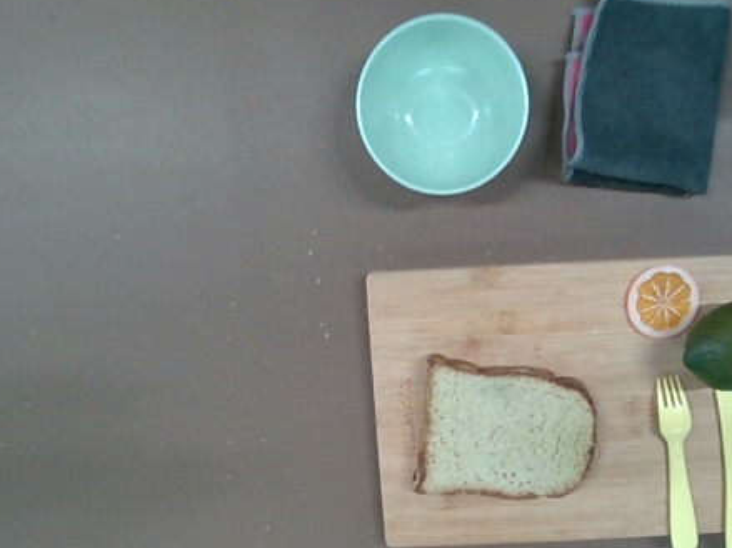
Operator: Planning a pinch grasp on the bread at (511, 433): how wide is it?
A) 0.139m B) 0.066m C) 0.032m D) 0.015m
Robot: A)
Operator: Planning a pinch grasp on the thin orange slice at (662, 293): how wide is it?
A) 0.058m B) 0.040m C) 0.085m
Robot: A)
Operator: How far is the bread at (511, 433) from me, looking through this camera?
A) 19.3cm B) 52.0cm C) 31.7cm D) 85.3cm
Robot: B)
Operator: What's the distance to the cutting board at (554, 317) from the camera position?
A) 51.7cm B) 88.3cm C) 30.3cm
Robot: A)
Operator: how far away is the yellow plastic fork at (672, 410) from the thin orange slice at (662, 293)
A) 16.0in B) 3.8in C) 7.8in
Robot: B)
